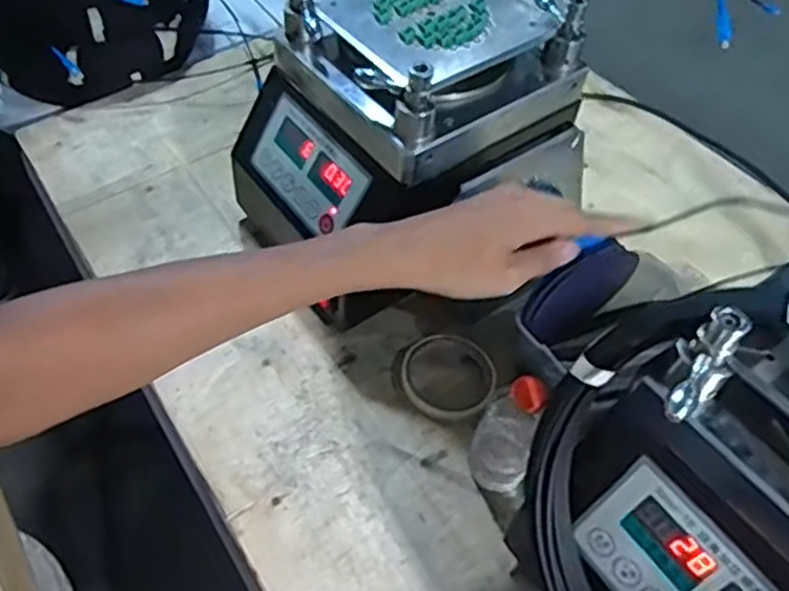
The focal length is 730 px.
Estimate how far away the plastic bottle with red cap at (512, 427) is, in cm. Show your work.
Endpoints: (522, 374), (489, 492)
Actual size ≈ 10.2 cm
Size in the image = √((522 − 489)² + (492 − 374)²) = 123 px
Distance from the camera = focal length × actual size / size in the image = 730 × 10.2 / 123 = 60.5 cm
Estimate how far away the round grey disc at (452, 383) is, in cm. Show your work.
Endpoints: (393, 377), (498, 377)
Actual size ≈ 10.2 cm
Size in the image = 498 − 393 = 105 px
Distance from the camera = focal length × actual size / size in the image = 730 × 10.2 / 105 = 70.9 cm
